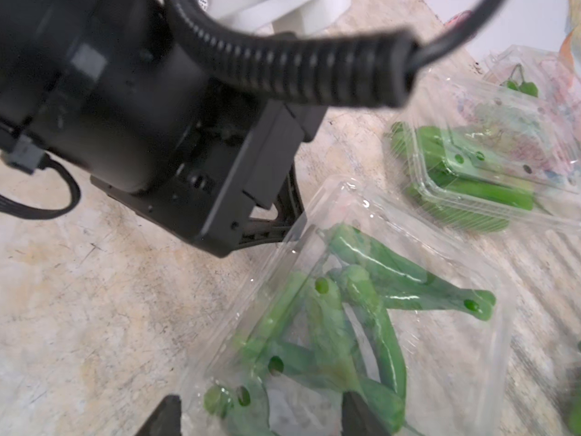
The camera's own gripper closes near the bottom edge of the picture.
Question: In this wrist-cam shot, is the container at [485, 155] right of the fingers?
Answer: yep

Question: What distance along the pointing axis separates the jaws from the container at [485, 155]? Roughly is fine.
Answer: 23 centimeters

